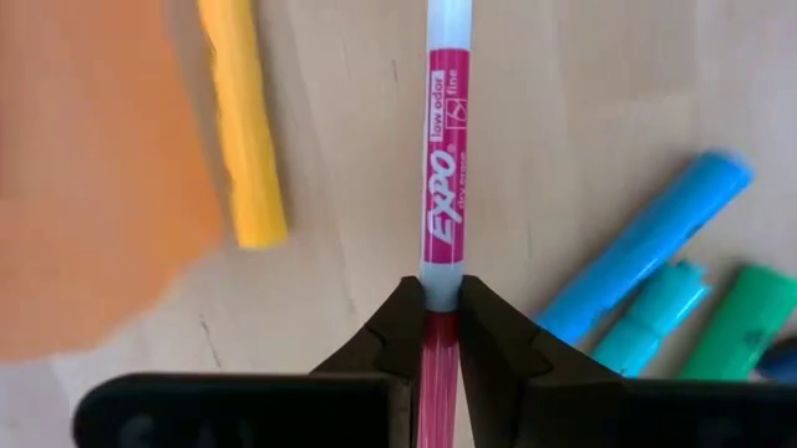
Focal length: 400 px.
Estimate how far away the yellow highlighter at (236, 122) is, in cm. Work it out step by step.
Real span: about 1.6 cm
Opposite edges: (218, 126), (266, 118)
Span in pixels = sqrt((266 - 218)^2 + (126 - 118)^2) = 49 px
Depth = focal length * real span / span in pixels = 400 * 1.6 / 49 = 13.1 cm
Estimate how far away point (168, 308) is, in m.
0.168
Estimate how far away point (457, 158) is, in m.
0.093
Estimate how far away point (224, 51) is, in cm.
13.4
